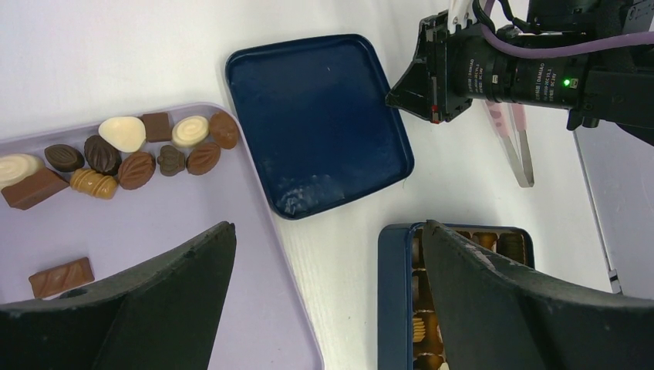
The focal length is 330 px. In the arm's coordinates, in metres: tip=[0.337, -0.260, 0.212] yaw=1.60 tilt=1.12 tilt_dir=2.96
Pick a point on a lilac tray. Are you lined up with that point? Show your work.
Lilac tray: pixel (239, 285)
Where the gripper would land if lowered vertically: (251, 241)
Offset right in the picture ≈ -0.009 m
Offset up in the picture ≈ -0.042 m
Picture right, in the arm's axes = (cos(yaw), sin(yaw)) = (cos(1.60), sin(1.60)) = (-0.029, 1.000)
Picture up, in the arm's axes = (-sin(yaw), cos(yaw)) = (-1.000, -0.029)
Move = offset right × picture right + offset up × picture up = -0.009 × (-0.029, 1.000) + (-0.042) × (-1.000, -0.029) = (0.042, -0.008) m
Goal = tip + move = (0.337, -0.260) + (0.042, -0.008) = (0.379, -0.268) m
Length of the move = √(0.042² + (-0.008)²) = 0.043 m
Lined up (within 0.02 m)? 0.043 ≥ 0.02, so no
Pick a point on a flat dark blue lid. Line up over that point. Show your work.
Flat dark blue lid: pixel (315, 123)
Where the gripper would land if lowered vertically: (251, 241)
Offset right in the picture ≈ 0.066 m
Offset up in the picture ≈ 0.130 m
Picture right, in the arm's axes = (cos(yaw), sin(yaw)) = (cos(1.60), sin(1.60)) = (-0.029, 1.000)
Picture up, in the arm's axes = (-sin(yaw), cos(yaw)) = (-1.000, -0.029)
Move = offset right × picture right + offset up × picture up = 0.066 × (-0.029, 1.000) + 0.130 × (-1.000, -0.029) = (-0.132, 0.062) m
Goal = tip + move = (0.337, -0.260) + (-0.132, 0.062) = (0.205, -0.198) m
Length of the move = √((-0.132)² + 0.062²) = 0.146 m
Lined up already (within 0.02 m)? 0.146 ≥ 0.02, so no
